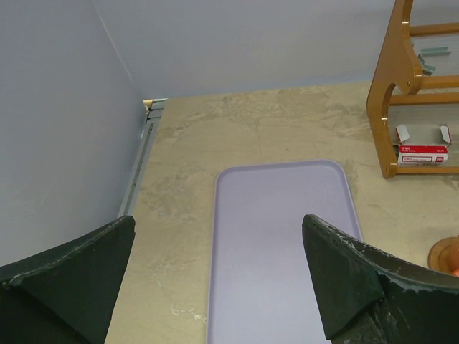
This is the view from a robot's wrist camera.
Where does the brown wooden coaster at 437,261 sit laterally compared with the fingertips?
right 28 centimeters
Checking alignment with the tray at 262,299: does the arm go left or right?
right
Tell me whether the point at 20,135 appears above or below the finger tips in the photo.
above
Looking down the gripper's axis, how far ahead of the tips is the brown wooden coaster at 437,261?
~8 centimeters
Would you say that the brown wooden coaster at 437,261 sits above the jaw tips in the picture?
no
